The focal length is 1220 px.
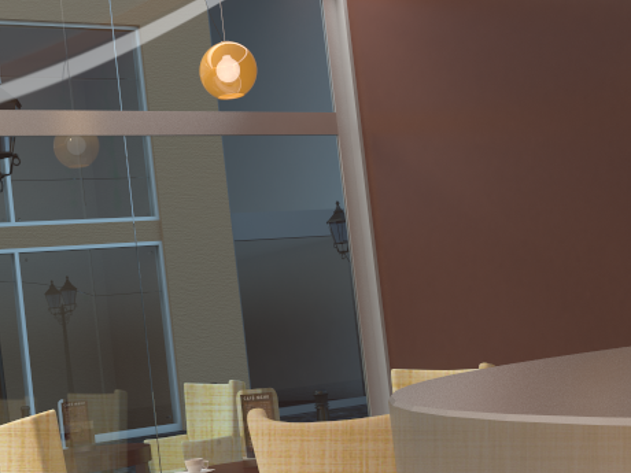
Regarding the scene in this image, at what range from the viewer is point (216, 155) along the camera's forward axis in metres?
7.35

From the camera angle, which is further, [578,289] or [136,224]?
[136,224]

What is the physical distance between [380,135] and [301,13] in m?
0.94

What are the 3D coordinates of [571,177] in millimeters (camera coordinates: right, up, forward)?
(1314, 300, 6526)

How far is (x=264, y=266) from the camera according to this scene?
7.44 metres

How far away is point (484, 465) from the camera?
3.50 feet

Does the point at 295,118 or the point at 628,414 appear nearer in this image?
the point at 628,414

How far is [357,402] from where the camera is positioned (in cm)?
771

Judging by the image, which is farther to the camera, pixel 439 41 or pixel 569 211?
pixel 439 41

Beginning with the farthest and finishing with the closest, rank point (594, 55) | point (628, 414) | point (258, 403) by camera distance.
point (594, 55), point (258, 403), point (628, 414)

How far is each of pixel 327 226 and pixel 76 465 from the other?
2.27 meters

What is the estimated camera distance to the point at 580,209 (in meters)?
6.48

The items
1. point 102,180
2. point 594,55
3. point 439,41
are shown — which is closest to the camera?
point 594,55

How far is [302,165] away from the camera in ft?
25.3

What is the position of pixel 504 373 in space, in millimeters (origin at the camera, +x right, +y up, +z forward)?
(283, -209, 1877)

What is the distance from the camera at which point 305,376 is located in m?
7.50

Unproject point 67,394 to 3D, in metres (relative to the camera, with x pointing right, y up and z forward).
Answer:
(-1.36, -0.87, 6.56)

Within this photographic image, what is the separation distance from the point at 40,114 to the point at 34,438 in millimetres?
2603

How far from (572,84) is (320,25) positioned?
2028 mm

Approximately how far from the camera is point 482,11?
7022mm

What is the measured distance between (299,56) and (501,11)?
1.45 metres

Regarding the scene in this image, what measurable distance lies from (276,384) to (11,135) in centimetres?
219

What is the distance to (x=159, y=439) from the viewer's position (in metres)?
6.85
